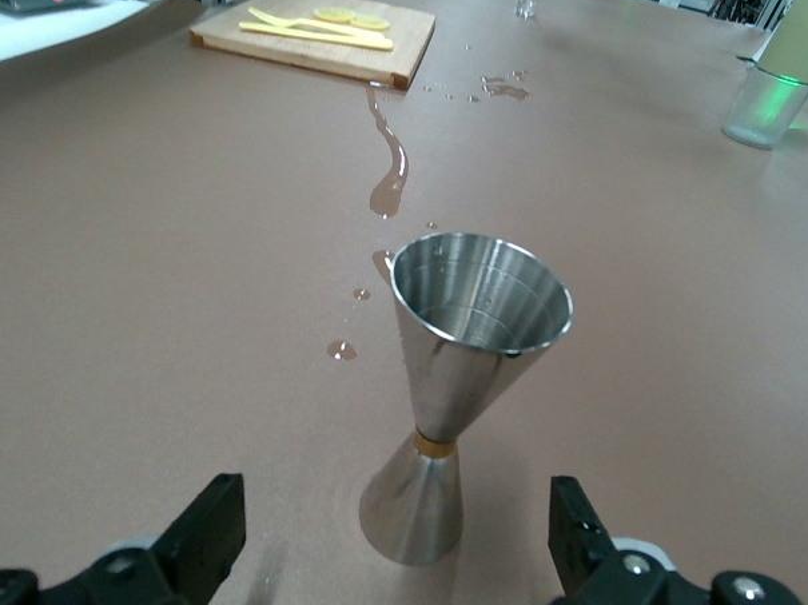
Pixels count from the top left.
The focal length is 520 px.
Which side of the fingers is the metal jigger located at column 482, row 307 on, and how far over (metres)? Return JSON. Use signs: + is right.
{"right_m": 0.026}
